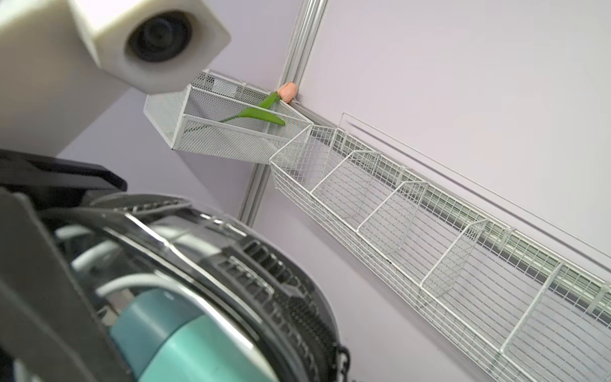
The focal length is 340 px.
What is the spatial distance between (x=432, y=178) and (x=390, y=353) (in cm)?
31.3

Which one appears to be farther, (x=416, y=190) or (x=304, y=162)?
(x=304, y=162)

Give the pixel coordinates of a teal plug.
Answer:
(211, 365)

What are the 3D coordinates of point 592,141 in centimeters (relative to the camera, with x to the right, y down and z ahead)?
(36.6, -5.8, 40.0)

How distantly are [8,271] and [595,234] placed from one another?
531mm

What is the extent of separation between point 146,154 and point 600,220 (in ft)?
2.462

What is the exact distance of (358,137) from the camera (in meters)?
0.676

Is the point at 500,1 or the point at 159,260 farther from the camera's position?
the point at 500,1

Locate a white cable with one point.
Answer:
(127, 281)

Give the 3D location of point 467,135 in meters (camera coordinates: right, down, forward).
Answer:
(0.257, -0.081, 0.516)

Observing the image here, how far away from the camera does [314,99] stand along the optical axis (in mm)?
774

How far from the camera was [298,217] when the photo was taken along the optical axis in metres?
0.817

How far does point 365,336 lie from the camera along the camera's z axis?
2.134 feet

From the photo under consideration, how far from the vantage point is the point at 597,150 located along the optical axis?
39.5 centimetres

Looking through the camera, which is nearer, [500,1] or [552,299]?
[552,299]

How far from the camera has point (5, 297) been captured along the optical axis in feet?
0.244

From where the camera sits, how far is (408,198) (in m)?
0.594

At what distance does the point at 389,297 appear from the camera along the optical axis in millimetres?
623

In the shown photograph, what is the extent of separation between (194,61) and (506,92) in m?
0.514
